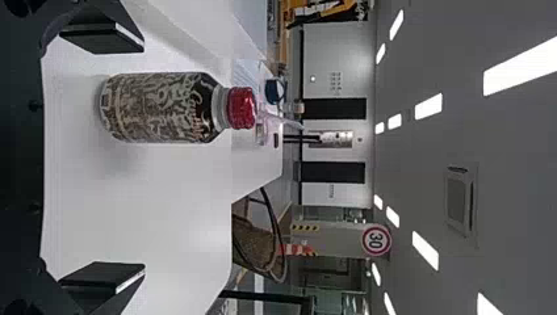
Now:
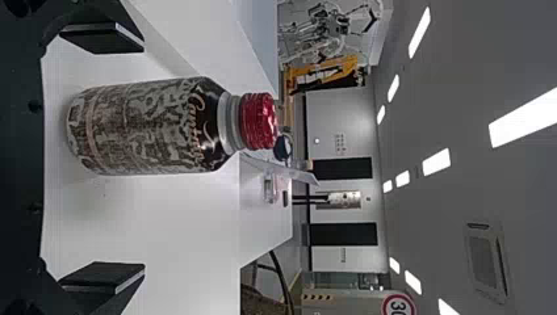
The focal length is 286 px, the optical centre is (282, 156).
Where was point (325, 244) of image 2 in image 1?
[314, 181]
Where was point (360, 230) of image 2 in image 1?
[349, 169]
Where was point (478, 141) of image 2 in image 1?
[472, 88]
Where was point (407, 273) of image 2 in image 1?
[389, 209]
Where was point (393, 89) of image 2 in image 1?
[396, 26]
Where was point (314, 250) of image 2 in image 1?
[304, 185]
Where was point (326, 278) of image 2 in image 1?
[314, 211]
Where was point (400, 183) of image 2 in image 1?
[391, 125]
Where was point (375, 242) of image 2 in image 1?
[362, 180]
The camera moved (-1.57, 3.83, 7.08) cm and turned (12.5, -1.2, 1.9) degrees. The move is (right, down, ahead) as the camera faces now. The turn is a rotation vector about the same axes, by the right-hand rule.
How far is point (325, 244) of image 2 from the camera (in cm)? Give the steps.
Same point in image 1: (314, 181)
Lens distortion: small
With the camera's turn undone = (314, 181) rotated by (-12.5, 1.2, -1.9) degrees = (324, 245)
Parallax in x = 324 - 325 = -1 px, too small to triangulate
Depth ~ 870.2 cm
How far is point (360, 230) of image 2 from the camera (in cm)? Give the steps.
Same point in image 1: (349, 169)
Lens distortion: small
With the camera's turn undone = (349, 169) rotated by (-12.5, 1.2, -1.9) degrees = (359, 231)
Parallax in x = 359 - 360 = -1 px, too small to triangulate
Depth ~ 859.3 cm
